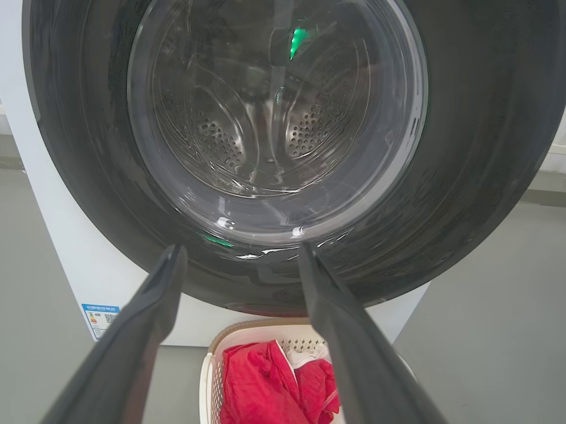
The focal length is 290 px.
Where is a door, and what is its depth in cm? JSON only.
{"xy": [241, 246], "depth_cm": 40.5}
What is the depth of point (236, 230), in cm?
41.1
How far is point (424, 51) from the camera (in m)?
0.273
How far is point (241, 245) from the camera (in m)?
0.406
